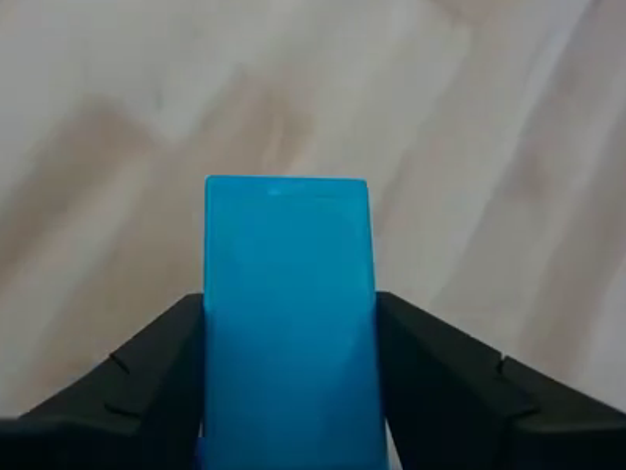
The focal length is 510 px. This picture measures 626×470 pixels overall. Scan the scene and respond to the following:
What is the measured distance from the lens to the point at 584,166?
0.902 ft

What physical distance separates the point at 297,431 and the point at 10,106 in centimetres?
17.3

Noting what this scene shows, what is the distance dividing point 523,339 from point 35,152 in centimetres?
23.0

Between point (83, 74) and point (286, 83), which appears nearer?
point (83, 74)

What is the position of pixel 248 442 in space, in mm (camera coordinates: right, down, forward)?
(-12, 37, 90)

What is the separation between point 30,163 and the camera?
18.6 centimetres

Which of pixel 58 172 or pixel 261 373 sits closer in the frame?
pixel 261 373

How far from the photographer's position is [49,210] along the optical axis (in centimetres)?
18.7

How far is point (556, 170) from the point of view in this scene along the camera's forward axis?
0.882 ft

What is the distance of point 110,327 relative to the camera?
0.19 metres

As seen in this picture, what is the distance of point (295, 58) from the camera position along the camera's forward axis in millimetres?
230

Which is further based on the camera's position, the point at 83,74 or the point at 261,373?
the point at 83,74

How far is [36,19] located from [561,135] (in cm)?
25.4

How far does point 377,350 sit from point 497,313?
6.41 inches

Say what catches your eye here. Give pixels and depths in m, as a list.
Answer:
- teal-blue block (286,297): 0.098 m

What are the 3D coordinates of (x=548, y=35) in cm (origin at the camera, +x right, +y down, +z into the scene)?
(12.2, -10.5, 28.0)

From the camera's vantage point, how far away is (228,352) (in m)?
0.09

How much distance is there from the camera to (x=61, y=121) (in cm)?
19.2
